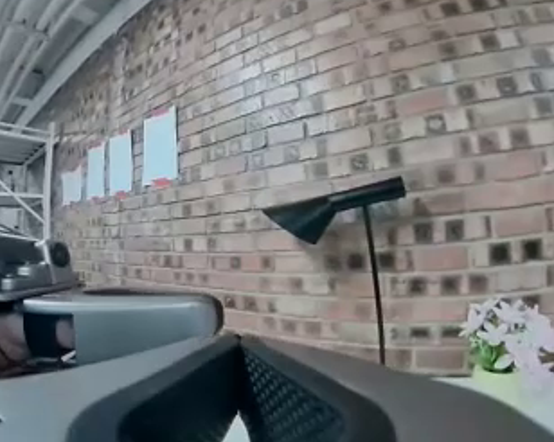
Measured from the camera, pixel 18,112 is 2.181m away.
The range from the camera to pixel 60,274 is 0.143m.
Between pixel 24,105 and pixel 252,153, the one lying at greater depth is pixel 24,105.
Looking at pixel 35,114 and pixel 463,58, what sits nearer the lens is pixel 463,58.
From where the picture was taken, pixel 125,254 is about 1.091m away.
